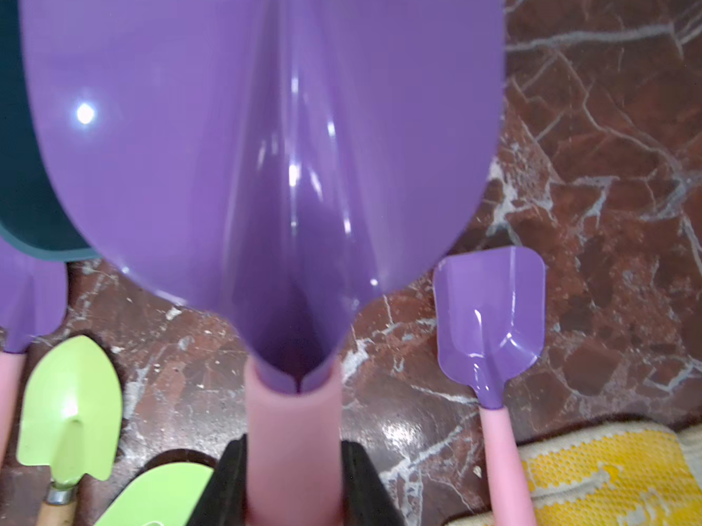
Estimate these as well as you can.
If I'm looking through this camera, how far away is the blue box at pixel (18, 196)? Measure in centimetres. ~18 cm
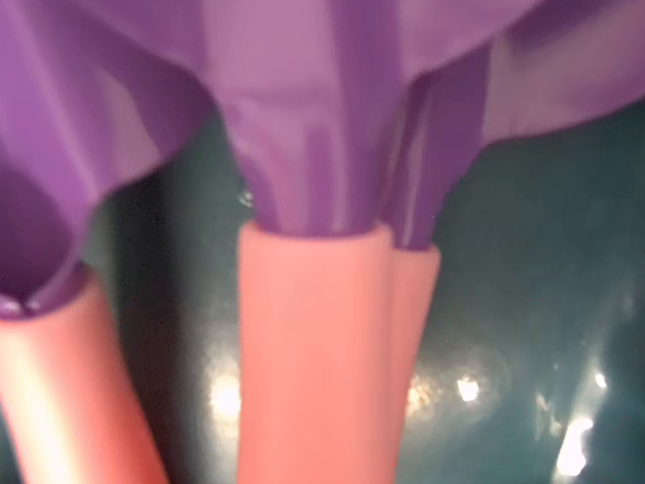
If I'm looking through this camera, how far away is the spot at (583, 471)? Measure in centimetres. ~11 cm
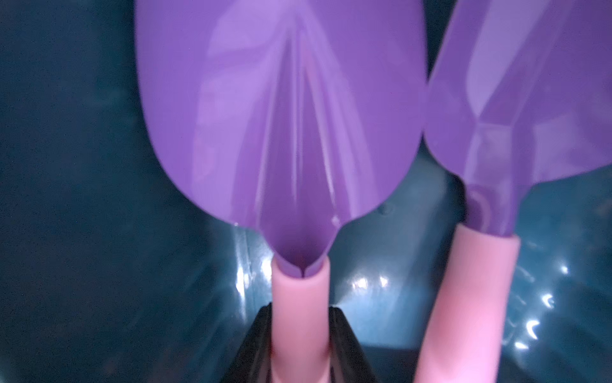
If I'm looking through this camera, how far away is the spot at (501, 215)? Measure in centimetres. ~7 cm
